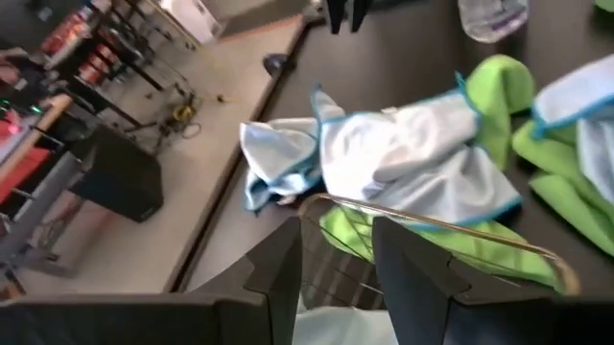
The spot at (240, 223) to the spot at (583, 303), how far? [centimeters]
52.8

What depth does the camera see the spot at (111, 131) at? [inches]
87.3

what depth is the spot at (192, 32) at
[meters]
3.208

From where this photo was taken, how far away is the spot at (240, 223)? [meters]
0.536

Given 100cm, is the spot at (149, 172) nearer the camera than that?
no

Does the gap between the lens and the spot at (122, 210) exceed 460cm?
no

